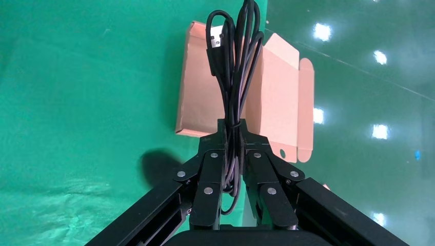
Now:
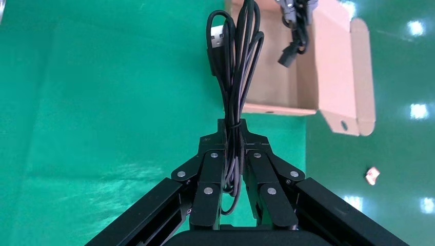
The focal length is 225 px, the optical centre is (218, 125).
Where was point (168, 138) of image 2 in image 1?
[119, 156]
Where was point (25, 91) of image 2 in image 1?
out of view
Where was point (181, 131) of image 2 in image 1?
[132, 150]
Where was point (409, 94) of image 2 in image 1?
[344, 128]
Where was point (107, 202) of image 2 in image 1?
[51, 215]
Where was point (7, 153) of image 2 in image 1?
out of view
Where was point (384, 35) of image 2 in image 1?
[328, 75]
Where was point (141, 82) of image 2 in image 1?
[97, 103]
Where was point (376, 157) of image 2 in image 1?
hidden
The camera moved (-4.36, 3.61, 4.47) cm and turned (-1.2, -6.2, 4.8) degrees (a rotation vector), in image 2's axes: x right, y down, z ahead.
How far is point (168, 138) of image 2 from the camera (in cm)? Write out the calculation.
In image 1: (119, 156)
Lens distortion: small
Without the rotation = (119, 156) rotated by (1.2, 6.2, -4.8) degrees = (150, 157)
Disparity in y = 157 - 138 = 19 px
Pixels from centre = 157 - 125 = 32 px
Depth = (focal length · move down - pixels from centre · move ahead) / disparity = (225 · 3.61 - 32 · 4.47) / 19 = (812.25 - 143.04) / 19 = 669.21 / 19 = 35.2 cm
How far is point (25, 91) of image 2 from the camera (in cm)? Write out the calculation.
In image 1: out of view, so can't triangulate
Estimated depth ≈ 29.7 cm
